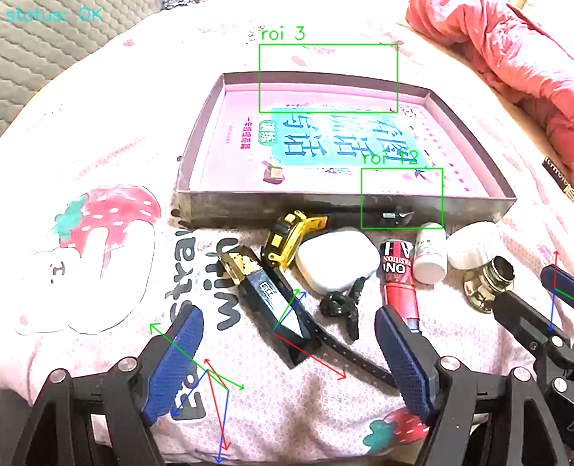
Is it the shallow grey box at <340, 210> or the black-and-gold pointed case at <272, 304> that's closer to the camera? the black-and-gold pointed case
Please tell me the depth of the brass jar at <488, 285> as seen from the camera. 0.162 m
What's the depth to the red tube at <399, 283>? 0.177 m
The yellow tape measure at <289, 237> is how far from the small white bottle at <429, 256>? 0.102 m
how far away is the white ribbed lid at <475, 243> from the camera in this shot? 0.179 m
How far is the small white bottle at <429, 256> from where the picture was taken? 0.175 m
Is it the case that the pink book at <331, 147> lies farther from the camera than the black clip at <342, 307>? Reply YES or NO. YES
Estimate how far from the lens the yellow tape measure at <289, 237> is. 0.172 m
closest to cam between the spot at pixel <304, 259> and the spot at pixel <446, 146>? the spot at pixel <304, 259>
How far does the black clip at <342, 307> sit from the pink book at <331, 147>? 0.160 m
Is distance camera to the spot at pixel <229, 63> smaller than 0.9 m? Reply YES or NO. YES
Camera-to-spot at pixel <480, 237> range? 0.181 m
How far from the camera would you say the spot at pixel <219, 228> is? 0.195 m
